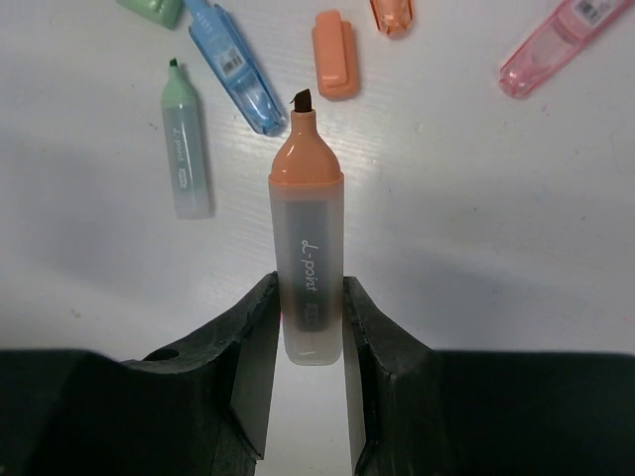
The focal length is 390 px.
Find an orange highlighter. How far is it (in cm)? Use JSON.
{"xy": [308, 178], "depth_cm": 11.5}
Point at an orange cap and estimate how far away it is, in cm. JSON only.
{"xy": [333, 40], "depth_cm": 21.9}
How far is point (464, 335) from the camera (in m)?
0.24
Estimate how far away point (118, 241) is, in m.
0.28
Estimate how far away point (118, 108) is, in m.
0.27
